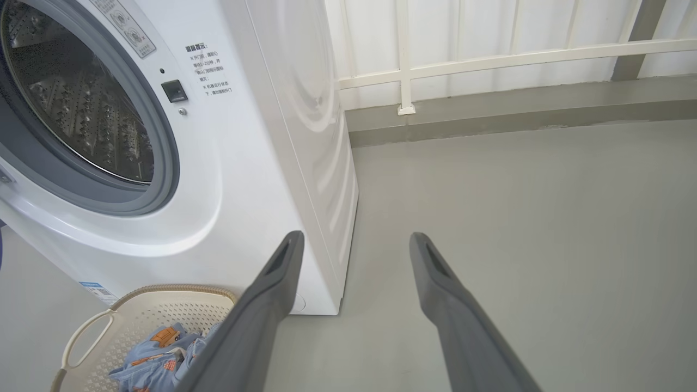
What's the distance to the spot at <354, 63> from the camera position? No need to be exact. Tell me briefly.
Answer: About 104cm.
How far back from the lens is the spot at <327, 331>? No need to be exact. Tell me briefly.
Answer: It's 51cm away.
how far away is the spot at <597, 63> from the camera in this shot
No need to be exact. Tell me briefly.
Answer: 100cm from the camera.
Depth of the spot at <341, 369> from the viewer? No need to be exact. Tell me briefly.
Answer: I'd say 45cm.
